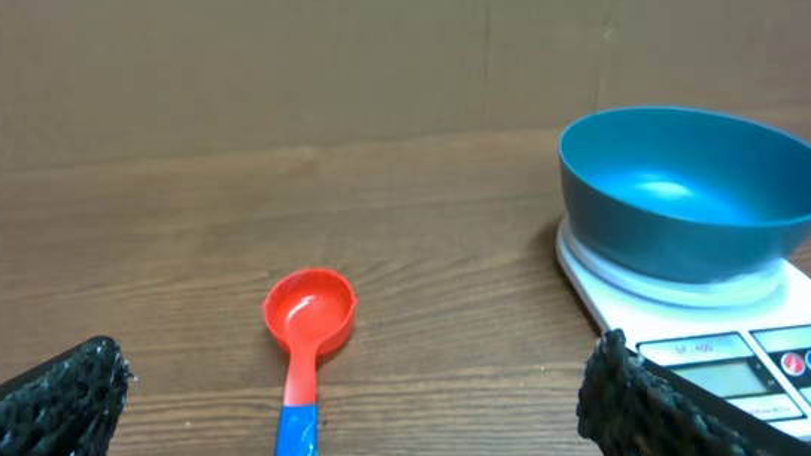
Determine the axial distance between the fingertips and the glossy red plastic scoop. 8.6 inches
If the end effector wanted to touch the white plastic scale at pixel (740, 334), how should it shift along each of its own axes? right by 9.3 inches, down by 5.5 inches and forward by 6.3 inches
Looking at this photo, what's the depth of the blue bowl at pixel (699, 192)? 15.4 inches
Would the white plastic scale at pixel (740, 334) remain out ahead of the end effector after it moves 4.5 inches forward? yep
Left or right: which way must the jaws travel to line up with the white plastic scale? right
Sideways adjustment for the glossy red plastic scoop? left by 1.6 inches
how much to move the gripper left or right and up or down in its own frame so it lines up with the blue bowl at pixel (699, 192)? right by 10.8 inches and down by 3.9 inches
